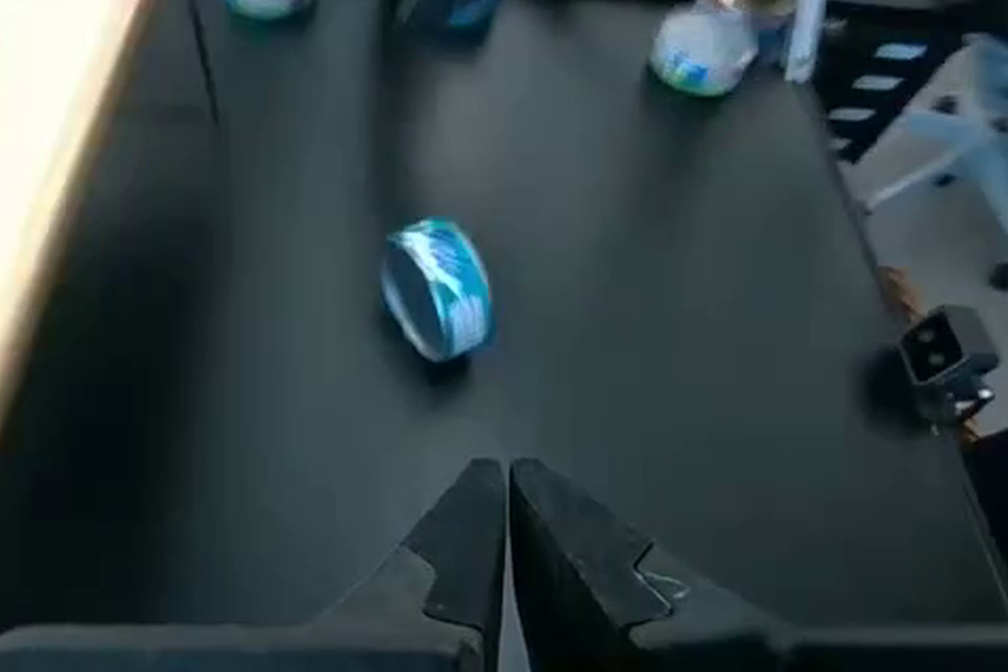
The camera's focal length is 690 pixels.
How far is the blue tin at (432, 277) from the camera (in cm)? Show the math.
True size ≈ 8.5 cm
Edge pixels: (411, 224), (463, 355)
Size in pixels = √((463 − 411)² + (355 − 224)²) = 141 px
Distance = focal length × true size ÷ size in pixels = 690 × 8.5 ÷ 141 = 41.6 cm
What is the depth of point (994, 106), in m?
1.505
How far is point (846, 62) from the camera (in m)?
0.735
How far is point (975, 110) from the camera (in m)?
1.714
